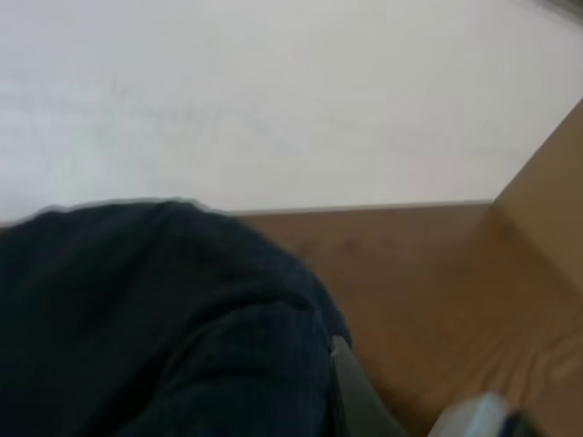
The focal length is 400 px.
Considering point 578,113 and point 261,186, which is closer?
point 261,186

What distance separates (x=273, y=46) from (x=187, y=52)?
85 mm

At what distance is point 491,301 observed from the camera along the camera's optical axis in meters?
0.60

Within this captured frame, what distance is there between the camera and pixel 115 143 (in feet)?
1.31

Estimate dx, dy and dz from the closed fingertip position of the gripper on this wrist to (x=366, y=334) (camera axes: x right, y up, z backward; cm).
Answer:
(8.6, -10.5, -37.3)

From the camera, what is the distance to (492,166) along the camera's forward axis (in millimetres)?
741

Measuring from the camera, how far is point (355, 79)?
463mm

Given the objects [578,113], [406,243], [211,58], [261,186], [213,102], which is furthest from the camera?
[578,113]

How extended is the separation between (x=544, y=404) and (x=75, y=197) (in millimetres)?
609

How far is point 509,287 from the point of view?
0.65 m

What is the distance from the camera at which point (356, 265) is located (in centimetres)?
55.3

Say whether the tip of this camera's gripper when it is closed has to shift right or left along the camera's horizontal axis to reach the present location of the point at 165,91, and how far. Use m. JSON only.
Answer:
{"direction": "left", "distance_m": 0.124}

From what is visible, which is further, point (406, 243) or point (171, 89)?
point (406, 243)

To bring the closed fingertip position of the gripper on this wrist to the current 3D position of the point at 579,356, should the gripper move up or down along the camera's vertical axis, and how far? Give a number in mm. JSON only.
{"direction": "down", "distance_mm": 177}

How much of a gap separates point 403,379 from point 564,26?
0.55 meters

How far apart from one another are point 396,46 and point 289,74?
13.6 centimetres

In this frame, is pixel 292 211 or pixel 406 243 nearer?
pixel 292 211

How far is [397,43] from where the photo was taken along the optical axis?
1.483 feet

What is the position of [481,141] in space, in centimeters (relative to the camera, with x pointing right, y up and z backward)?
(33.0, 13.4, -66.5)

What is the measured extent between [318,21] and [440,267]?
414 millimetres

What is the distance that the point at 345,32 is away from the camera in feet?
1.36

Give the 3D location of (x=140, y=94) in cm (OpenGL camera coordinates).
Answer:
(-14.1, 11.6, -37.5)

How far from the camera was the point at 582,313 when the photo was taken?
667 millimetres

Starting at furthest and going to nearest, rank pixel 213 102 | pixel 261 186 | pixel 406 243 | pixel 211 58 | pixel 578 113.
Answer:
pixel 578 113 > pixel 406 243 > pixel 261 186 > pixel 213 102 > pixel 211 58

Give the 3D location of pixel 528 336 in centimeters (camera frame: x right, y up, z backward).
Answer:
(35.5, -17.7, -56.8)

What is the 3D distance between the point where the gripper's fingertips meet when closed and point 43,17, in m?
0.34

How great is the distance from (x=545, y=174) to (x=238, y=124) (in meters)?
0.67
